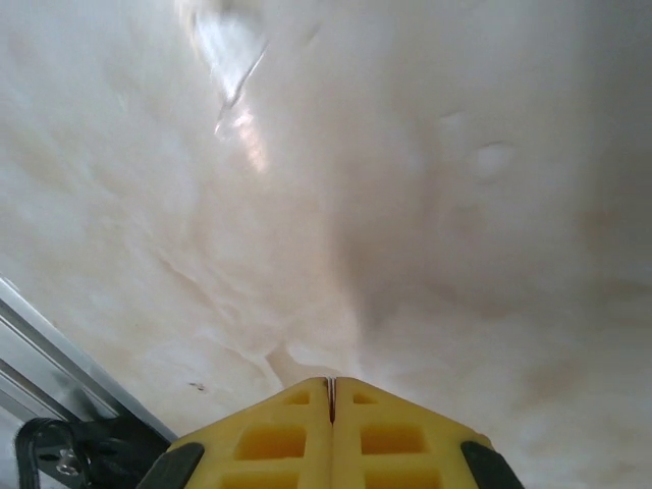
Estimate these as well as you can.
Need depth of point 207,53 from the camera. Give it in cm. The camera is separated from point 207,53 by 7.8 centimetres.
how far away is point 512,215 from the camera in this shot
Give it in cm. The distance between the lens and point 512,215 is 9.3 centimetres.
Between point 360,273 and point 393,158, which is further from where the shot was taken? Of the two, point 393,158 and point 360,273, the farther is point 360,273.
Tell me the distance from the viewpoint to point 183,109. Give it in cm. In camera coordinates, point 183,109 has a depth of 8.5 centimetres.
Checking: how far is point 384,147 from my camera right now? Give it in cm. Looking through the camera, point 384,147 is about 8.6 centimetres away.
Tell me the distance from the viewpoint to point 30,37. Give it in cm. In this image, the depth of point 30,37 is roughly 7.9 centimetres.
